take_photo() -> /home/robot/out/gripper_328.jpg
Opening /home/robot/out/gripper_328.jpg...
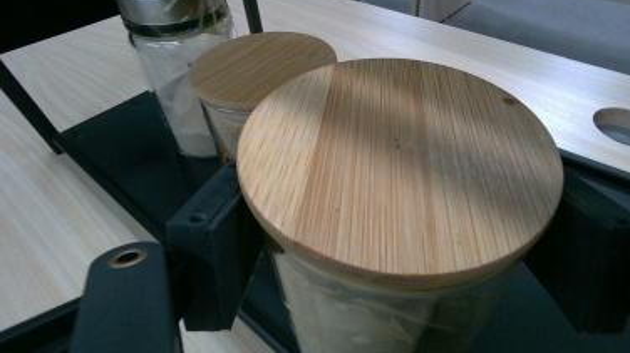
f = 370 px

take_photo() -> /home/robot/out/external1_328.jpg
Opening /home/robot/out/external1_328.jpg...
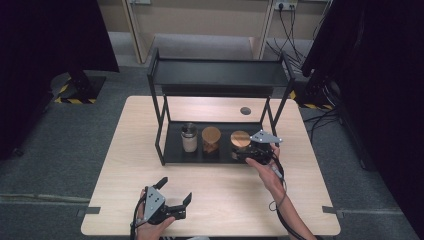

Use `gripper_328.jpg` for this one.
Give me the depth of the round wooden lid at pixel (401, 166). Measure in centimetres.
7.3 centimeters

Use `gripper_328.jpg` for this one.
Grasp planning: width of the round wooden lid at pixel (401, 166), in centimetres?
6.4 centimeters

